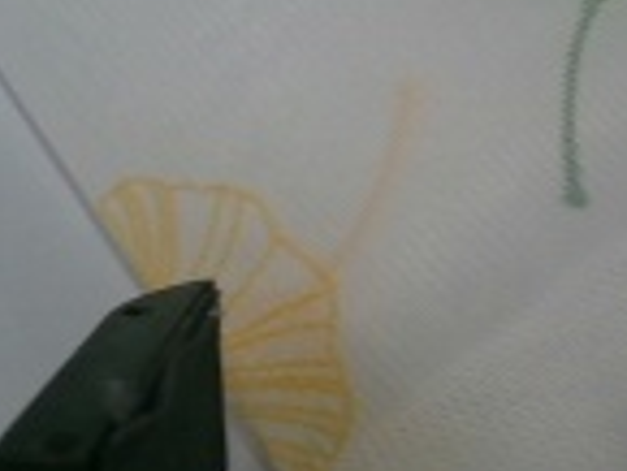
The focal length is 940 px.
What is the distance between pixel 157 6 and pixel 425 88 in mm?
39

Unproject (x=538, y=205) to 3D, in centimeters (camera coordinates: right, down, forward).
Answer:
(2.8, -0.4, 11.4)

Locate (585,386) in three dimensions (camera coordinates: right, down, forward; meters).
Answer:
(0.032, 0.018, 0.107)

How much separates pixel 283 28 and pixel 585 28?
39 millimetres

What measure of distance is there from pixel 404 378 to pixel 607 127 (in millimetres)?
40

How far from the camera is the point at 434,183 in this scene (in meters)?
0.117

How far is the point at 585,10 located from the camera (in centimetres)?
12.0

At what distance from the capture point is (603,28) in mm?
119

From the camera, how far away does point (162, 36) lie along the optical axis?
13.0 cm

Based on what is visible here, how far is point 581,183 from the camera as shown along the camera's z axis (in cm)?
11.4

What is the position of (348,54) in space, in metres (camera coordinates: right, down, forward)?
(0.005, -0.023, 0.124)

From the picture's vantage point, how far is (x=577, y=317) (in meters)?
0.109

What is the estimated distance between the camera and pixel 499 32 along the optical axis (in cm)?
12.1

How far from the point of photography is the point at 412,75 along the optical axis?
0.122 meters

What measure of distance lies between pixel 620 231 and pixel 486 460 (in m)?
0.032

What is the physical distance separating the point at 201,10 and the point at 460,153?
0.133 feet

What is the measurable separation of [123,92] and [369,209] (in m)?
0.037

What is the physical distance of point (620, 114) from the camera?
115 millimetres
